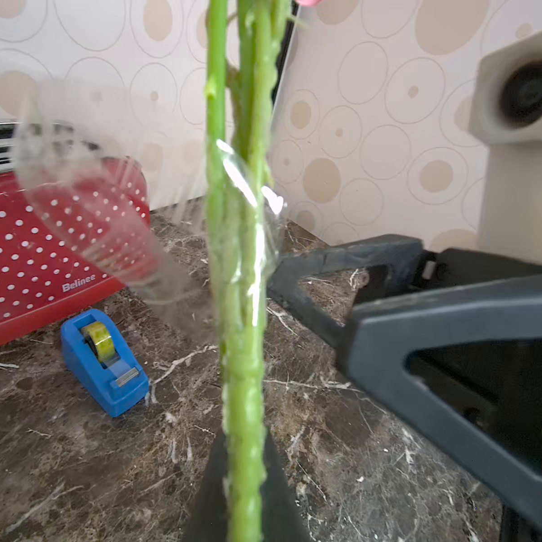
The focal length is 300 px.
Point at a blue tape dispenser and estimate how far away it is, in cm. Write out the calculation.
Location: (98, 356)
Endpoints: (73, 317), (130, 408)
Apparent span = √((130 − 73)² + (408 − 317)²) = 107 px
Physical span ≈ 12.3 cm
Depth = focal length × physical span ÷ apparent span = 300 × 12.3 ÷ 107 = 34.5 cm
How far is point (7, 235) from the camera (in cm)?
31.0
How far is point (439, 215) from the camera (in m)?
0.627
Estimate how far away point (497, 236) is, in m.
0.126
